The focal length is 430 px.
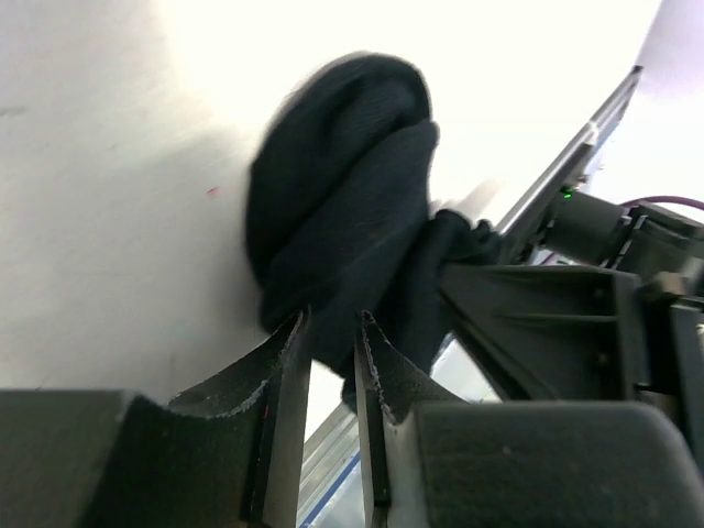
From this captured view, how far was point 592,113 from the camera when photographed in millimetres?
435

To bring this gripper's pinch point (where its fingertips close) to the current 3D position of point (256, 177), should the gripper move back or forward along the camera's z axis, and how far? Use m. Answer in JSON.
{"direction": "back", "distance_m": 0.039}

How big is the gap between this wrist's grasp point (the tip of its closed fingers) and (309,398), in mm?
66

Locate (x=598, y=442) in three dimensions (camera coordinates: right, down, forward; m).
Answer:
(0.018, 0.013, 0.031)

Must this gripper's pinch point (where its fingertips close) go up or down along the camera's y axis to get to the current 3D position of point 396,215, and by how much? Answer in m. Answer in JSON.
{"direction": "up", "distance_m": 0.036}

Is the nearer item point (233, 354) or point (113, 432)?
point (113, 432)

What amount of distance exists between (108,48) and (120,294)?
0.161 feet

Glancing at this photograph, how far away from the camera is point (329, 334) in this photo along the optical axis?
15.7 centimetres

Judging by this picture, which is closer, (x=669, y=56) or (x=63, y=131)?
(x=63, y=131)

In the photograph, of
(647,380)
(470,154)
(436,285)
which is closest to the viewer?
(647,380)

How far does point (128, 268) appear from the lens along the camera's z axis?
0.092 m

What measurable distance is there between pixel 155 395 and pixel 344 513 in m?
0.267

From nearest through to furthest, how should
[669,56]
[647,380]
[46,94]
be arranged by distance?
[46,94], [647,380], [669,56]

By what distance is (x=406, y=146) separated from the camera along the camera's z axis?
13.9 centimetres

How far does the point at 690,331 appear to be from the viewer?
161mm

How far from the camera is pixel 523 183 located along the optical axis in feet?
1.090

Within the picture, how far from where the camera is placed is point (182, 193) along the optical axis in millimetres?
95

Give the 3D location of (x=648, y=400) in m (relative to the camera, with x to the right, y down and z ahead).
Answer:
(0.109, 0.049, 0.155)

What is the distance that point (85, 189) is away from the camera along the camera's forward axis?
0.078 metres

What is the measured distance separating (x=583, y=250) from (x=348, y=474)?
0.925 feet

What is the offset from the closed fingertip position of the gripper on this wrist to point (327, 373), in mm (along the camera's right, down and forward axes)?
(-5, 32, 50)

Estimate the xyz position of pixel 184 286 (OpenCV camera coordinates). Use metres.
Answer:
(-0.042, 0.005, 0.107)

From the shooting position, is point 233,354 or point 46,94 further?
point 233,354

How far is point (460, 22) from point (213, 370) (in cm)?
14.7

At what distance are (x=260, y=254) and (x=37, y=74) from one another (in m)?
0.068

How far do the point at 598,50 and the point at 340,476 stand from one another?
1.236 feet

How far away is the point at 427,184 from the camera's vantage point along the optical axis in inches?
6.71
